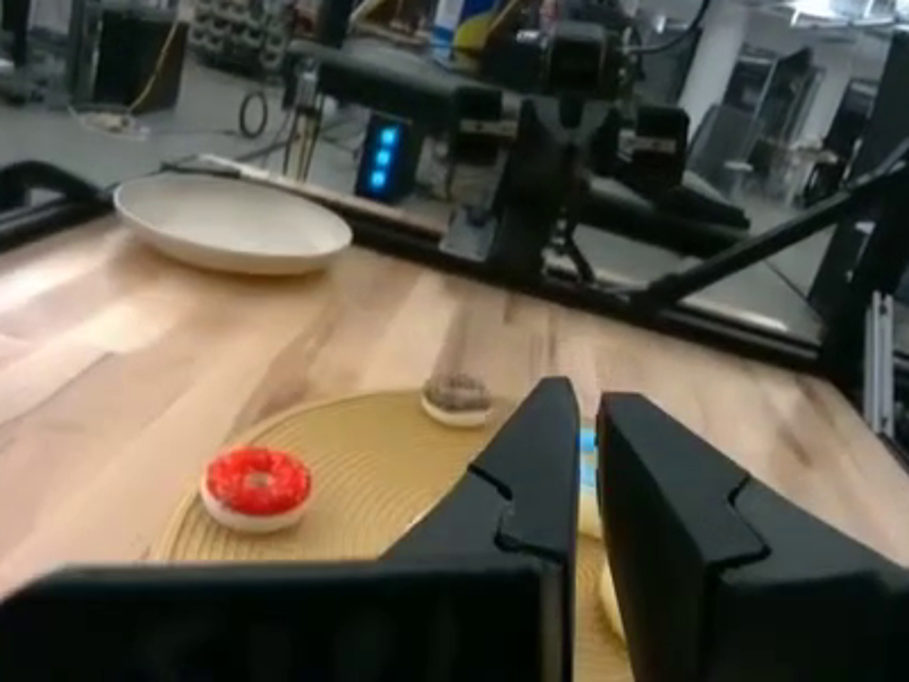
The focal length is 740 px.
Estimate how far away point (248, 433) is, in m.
0.397
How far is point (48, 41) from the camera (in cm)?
361.9
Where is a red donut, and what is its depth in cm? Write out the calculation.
Location: (257, 479)
Edges: (202, 489), (309, 489)
Span in the image = 309 - 202 = 107 px
Real span ≈ 4.6 cm
Depth = focal length · real span / span in the image = 740 · 4.6 / 107 = 31.8 cm
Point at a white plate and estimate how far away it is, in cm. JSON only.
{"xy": [232, 225], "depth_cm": 65.4}
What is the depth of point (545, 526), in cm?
6.3
